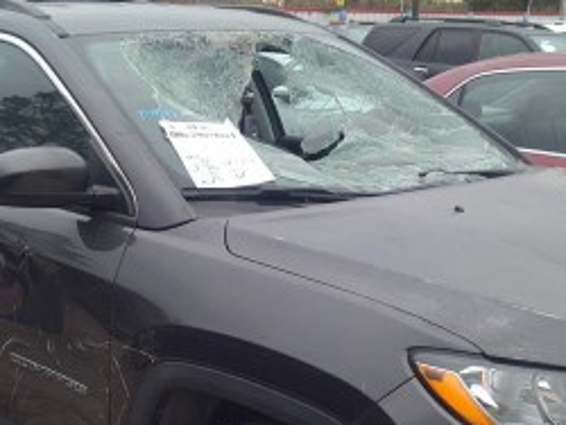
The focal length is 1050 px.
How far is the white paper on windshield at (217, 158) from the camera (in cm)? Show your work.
Endpoints: (159, 122), (275, 179)
True size ≈ 36.5 cm
Apparent size = √((275 − 159)² + (179 − 122)²) = 129 px
Distance from the camera = focal length × true size / apparent size = 1050 × 36.5 / 129 = 297.1 cm
